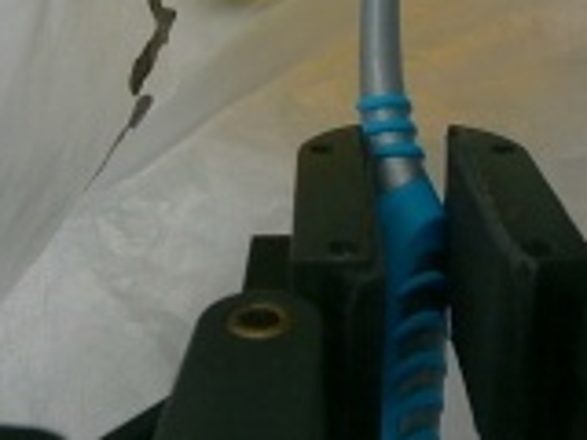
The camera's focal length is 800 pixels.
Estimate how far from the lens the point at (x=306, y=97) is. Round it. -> ~22 centimetres
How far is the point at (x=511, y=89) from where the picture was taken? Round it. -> ~21 centimetres
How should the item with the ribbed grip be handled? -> Hold it gently but firmly by its ribbed blue grip so that it doesn't slip or twist.
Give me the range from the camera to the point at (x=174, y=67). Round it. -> ~22 centimetres
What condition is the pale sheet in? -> Torn and wrinkled
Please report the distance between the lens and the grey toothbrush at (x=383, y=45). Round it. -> ~10 centimetres
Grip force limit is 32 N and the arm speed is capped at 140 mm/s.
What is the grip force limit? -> 32 N
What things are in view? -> A grey and blue ribbed-handled item sits between two black gripper jaws, in front of a torn whitish sheet.
